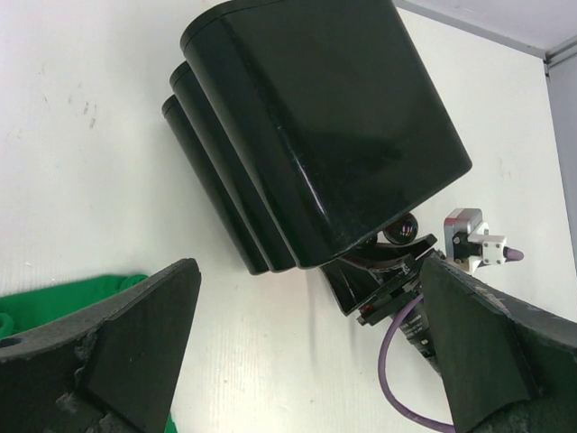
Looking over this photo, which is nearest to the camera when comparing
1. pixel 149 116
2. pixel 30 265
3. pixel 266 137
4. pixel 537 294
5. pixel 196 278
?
pixel 196 278

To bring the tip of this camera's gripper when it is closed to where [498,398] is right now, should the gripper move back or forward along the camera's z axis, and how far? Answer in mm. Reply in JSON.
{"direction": "back", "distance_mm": 63}

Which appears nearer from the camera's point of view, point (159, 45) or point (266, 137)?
point (266, 137)

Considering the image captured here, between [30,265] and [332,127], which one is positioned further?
[30,265]

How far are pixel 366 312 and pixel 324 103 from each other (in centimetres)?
21.7

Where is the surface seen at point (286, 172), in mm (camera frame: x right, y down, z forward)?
(-1, -31, 276)

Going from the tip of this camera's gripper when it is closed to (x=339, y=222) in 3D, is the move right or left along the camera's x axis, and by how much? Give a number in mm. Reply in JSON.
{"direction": "right", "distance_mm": 28}

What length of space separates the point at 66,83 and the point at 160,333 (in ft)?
1.193

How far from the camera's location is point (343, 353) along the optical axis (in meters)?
0.452

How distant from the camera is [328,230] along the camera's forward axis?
0.272m

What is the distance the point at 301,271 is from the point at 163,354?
338 mm

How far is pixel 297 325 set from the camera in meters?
0.437

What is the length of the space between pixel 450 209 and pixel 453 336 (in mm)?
489

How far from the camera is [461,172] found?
0.326 m

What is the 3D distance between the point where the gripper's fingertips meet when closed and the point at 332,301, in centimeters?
32.3

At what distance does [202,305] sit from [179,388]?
80 mm

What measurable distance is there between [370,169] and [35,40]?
34.2cm

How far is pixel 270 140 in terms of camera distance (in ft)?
0.903

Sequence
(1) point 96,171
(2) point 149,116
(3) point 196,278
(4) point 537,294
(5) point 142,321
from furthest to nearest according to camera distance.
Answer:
(4) point 537,294, (2) point 149,116, (1) point 96,171, (3) point 196,278, (5) point 142,321

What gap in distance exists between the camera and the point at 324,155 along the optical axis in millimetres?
275

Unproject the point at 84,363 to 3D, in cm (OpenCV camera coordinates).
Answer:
(-3.9, 2.8, 7.7)

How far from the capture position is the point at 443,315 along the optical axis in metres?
0.122

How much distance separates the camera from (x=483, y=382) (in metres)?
0.093

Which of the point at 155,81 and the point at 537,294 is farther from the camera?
the point at 537,294

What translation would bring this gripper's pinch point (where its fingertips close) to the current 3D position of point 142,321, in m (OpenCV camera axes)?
(-0.045, 0.008, -0.047)

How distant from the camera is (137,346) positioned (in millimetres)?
99

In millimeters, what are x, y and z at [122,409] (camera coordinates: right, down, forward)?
(-38, 44, 92)
